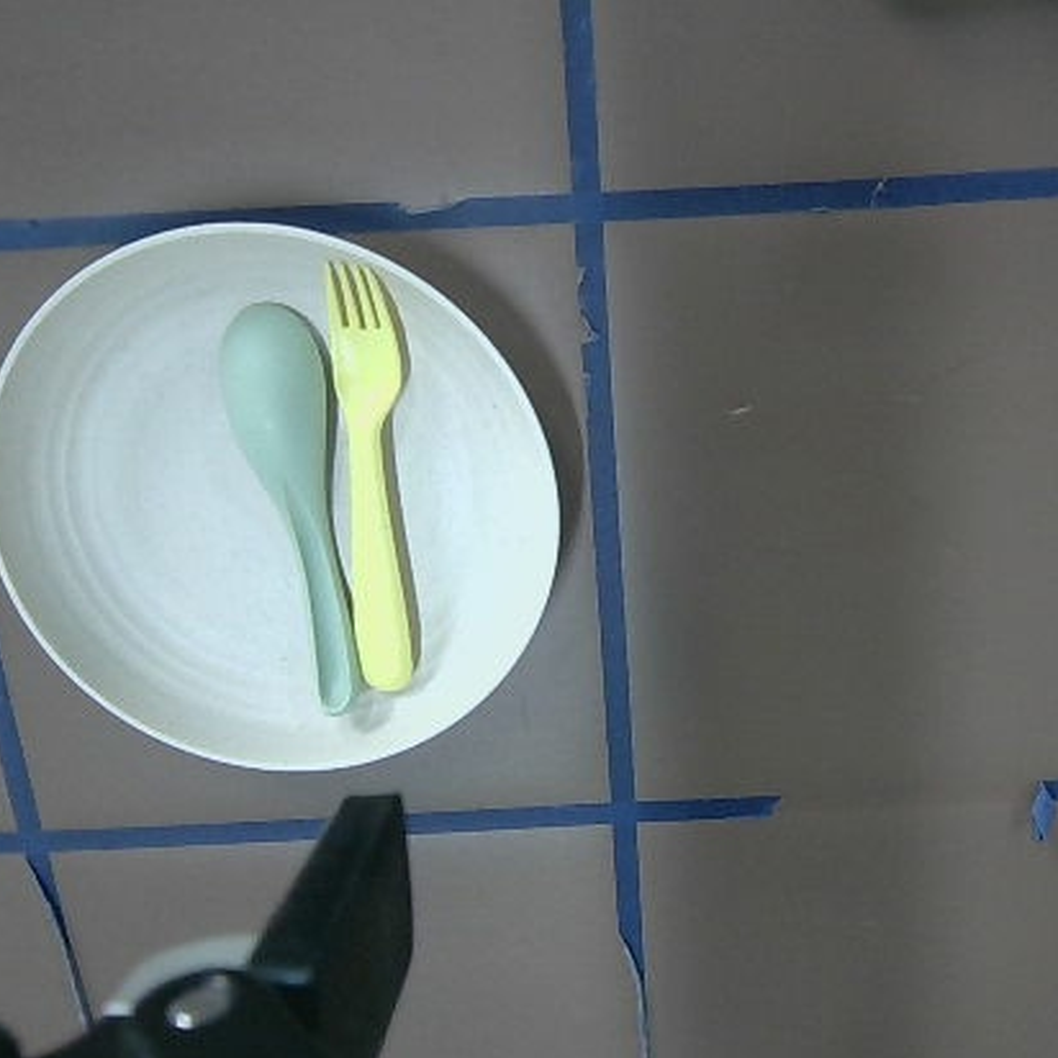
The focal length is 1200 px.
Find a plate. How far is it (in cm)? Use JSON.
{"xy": [147, 563], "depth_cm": 44.6}
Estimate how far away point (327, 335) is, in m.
0.426
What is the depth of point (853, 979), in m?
0.511
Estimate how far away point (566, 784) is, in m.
0.480
